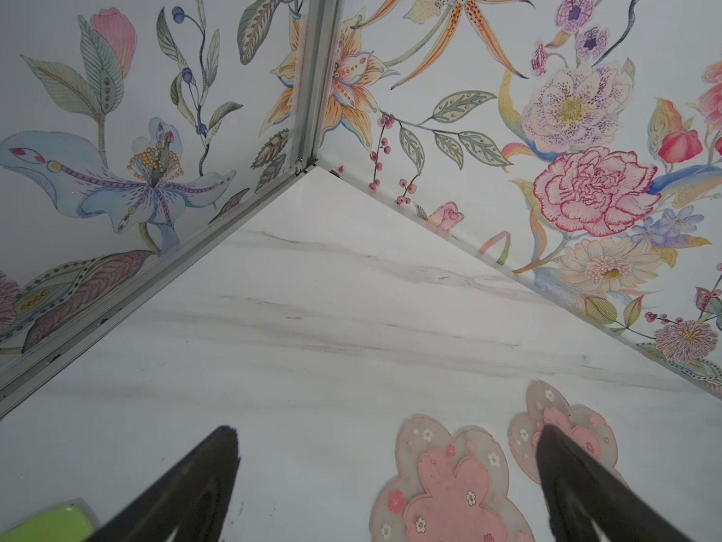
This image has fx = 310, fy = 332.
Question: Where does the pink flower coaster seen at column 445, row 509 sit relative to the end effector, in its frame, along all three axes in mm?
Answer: 54 mm to the right, 216 mm down and 96 mm forward

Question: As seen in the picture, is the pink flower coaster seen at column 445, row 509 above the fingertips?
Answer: no

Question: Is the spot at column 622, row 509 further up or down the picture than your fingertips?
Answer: down

